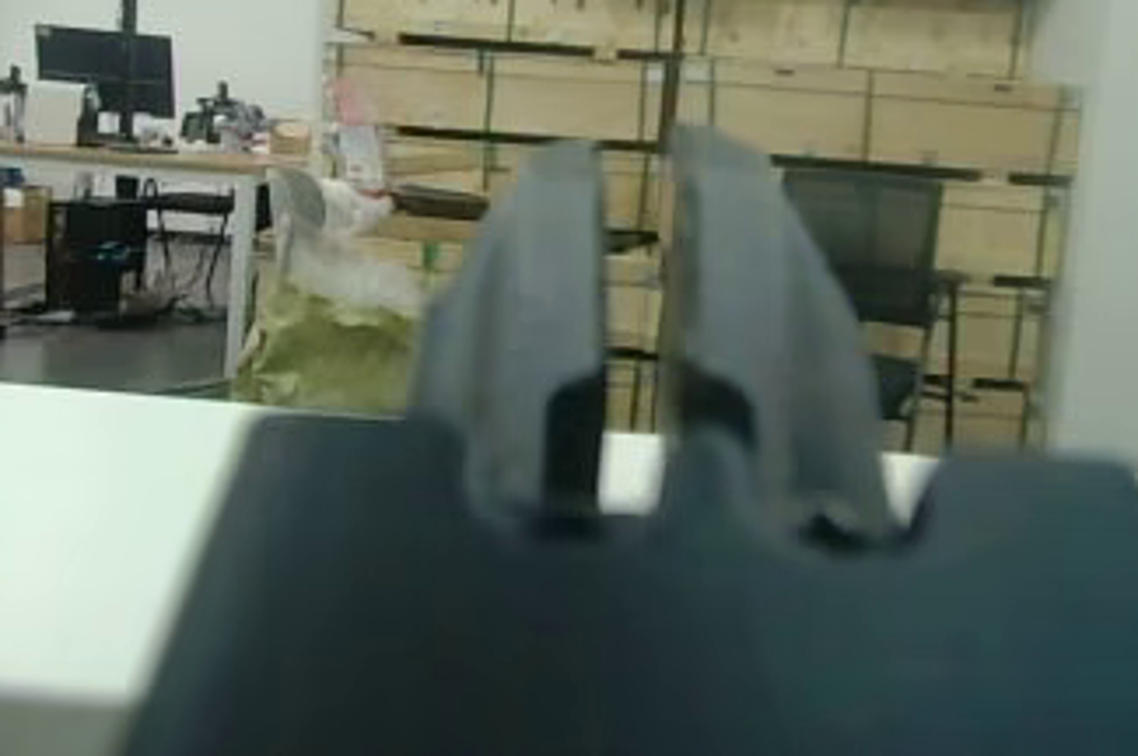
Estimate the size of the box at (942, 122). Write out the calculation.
Physical span ≈ 43.3 cm
Edge pixels: (874, 117), (1062, 132)
Span in pixels = √((1062 - 874)² + (132 - 117)²) = 189 px
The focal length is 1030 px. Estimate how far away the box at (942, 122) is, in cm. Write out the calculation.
Distance = focal length × physical span / span in pixels = 1030 × 43.3 / 189 = 236.0 cm
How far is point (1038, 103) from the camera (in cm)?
242.2
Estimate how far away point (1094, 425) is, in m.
2.376
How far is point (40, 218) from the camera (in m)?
4.162
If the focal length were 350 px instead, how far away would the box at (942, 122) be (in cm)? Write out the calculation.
Distance = focal length × physical span / span in pixels = 350 × 43.3 / 189 = 80.2 cm
